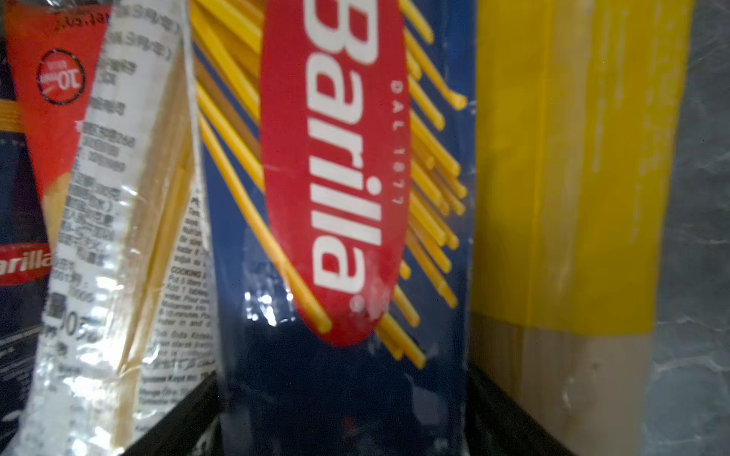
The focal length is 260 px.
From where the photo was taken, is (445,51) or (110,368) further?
(110,368)

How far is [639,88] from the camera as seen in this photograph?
0.238ft

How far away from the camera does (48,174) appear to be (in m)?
0.110

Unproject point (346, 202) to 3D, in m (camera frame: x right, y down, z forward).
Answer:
(-0.001, -0.006, 0.065)

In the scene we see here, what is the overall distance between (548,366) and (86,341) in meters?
0.154

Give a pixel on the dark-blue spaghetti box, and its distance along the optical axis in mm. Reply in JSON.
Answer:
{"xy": [335, 158], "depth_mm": 64}

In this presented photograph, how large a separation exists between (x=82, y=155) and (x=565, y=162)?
0.505 ft

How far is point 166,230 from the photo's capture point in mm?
89

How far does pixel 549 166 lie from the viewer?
0.076 meters

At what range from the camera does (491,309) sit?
0.286 ft

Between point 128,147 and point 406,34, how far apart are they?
0.092 meters

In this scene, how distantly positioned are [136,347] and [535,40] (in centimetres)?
15.9

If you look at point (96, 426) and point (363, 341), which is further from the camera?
point (96, 426)

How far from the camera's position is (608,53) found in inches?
2.84

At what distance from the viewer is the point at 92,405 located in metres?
0.089

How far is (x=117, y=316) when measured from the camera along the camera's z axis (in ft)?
0.288

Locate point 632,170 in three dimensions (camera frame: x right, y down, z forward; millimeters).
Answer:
(82, -16, 74)
